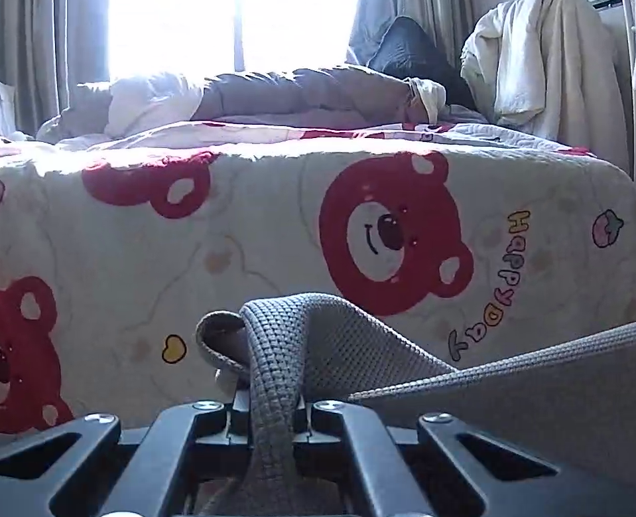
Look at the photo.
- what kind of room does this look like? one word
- bedroom
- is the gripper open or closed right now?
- mostly closed
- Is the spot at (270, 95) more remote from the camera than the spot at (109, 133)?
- yes
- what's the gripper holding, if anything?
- a grey textured cloth
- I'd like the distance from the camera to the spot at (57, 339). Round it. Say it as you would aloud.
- sixty-one centimetres
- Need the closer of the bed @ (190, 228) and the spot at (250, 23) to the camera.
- the bed @ (190, 228)
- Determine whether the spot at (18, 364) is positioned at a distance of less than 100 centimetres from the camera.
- yes
